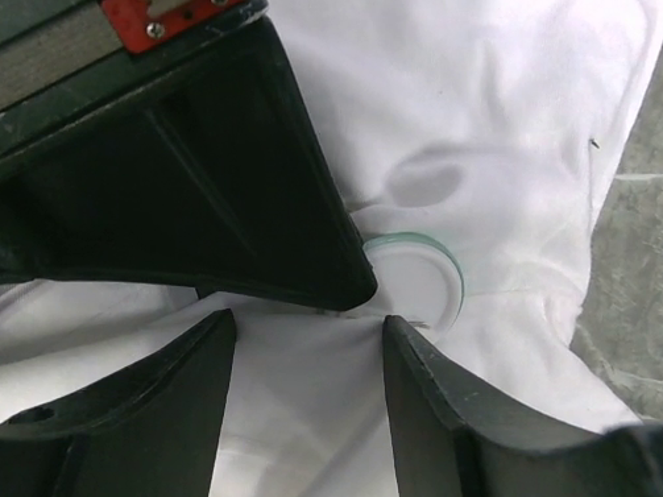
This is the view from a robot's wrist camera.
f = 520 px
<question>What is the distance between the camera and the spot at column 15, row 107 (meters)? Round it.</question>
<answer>About 0.07 m</answer>
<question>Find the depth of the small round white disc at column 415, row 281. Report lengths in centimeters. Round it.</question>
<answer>About 15 cm</answer>
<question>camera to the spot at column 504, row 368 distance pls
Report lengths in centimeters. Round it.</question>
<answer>About 16 cm</answer>
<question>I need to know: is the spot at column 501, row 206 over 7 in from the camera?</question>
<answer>No</answer>
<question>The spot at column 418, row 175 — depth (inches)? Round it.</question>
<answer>About 6 in</answer>
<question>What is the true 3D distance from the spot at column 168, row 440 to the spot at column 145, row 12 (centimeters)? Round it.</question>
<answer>About 7 cm</answer>
